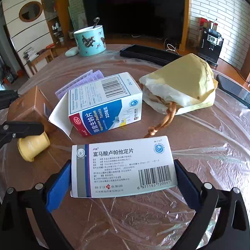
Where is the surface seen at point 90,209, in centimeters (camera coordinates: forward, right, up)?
(9.4, -3.5, -8.5)

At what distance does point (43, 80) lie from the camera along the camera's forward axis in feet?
0.800

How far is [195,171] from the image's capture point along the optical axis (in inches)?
4.18

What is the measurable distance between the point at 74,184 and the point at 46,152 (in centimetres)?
7.7

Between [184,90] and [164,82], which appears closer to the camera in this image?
[184,90]

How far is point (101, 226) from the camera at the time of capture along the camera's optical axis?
8.3cm

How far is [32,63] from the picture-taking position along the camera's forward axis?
4.817ft

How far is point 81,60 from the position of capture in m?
0.275

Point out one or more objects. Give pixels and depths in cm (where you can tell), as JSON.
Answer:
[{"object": "white-and-blue naproxen box", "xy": [104, 104], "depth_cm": 10.8}, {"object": "crumpled yellow paper bag", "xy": [185, 84], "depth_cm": 12.1}, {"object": "flat white medicine box", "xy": [123, 165], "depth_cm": 9.6}, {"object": "dark phone", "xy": [238, 92]}, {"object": "small yellow cup", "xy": [32, 145], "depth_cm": 10.7}]

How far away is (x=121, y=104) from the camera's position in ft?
0.377

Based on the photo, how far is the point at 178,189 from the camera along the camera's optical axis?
98 mm

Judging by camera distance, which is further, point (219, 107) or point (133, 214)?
point (219, 107)

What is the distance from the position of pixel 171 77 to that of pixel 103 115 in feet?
0.325

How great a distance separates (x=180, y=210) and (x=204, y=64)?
171 mm

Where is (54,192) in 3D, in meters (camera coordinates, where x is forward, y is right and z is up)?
(0.063, -0.050, -0.047)

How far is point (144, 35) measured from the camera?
1.066m

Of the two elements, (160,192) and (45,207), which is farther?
(160,192)

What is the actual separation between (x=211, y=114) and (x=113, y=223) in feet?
0.630
